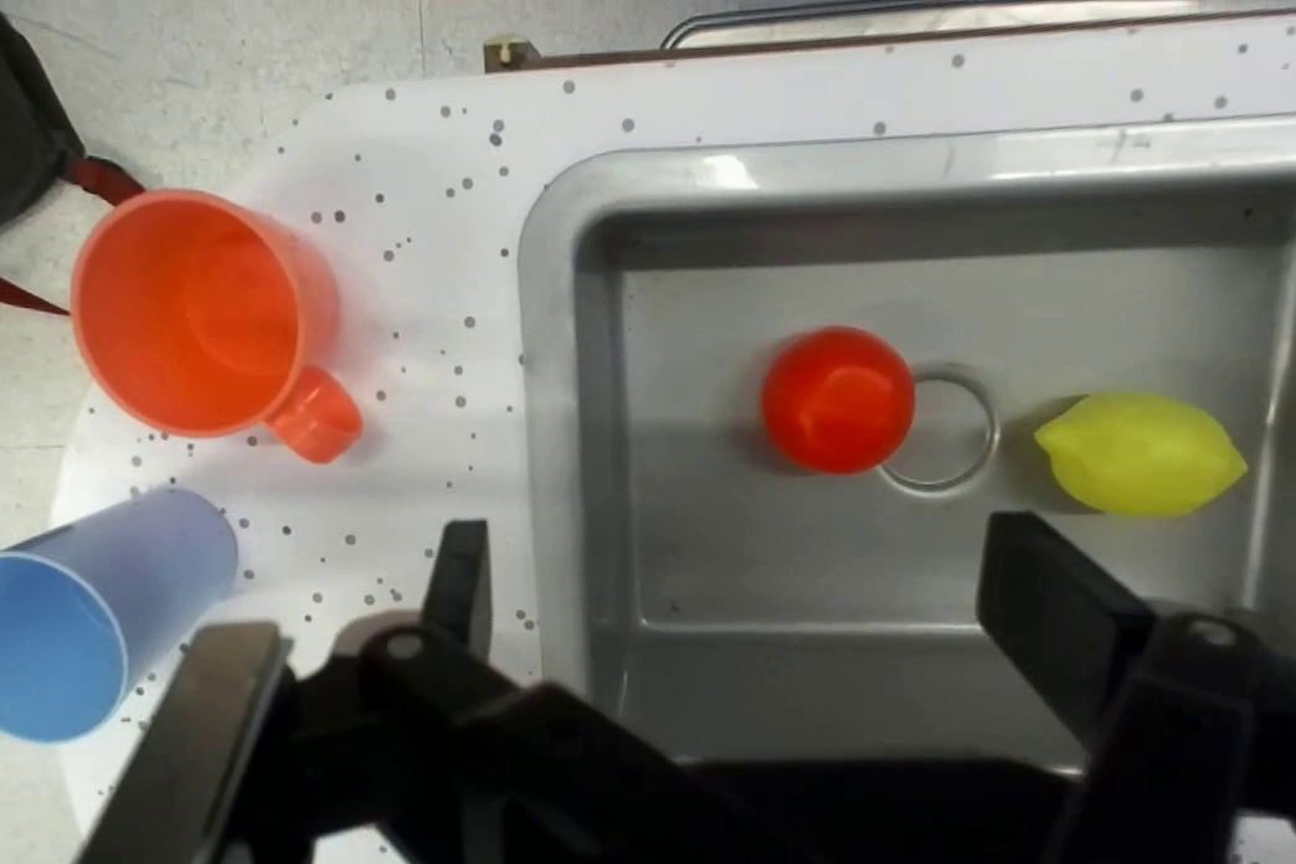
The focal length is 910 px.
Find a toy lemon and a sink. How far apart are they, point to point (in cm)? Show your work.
Toy lemon: at (1142, 454), depth ~ 25.5 cm
Sink: at (555, 371), depth ~ 24.7 cm
Difference across the image ~ 16.6 cm
Depth difference = 25.5 - 24.7 = 0.8 cm
Distance = sqrt(difference across the image**2 + depth difference**2) = sqrt(16.6**2 + 0.8**2) = 16.6 cm
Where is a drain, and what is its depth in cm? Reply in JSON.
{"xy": [949, 431], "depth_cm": 29.4}
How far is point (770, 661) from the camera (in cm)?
29.9
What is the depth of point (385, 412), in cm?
25.9
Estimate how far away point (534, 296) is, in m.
0.24
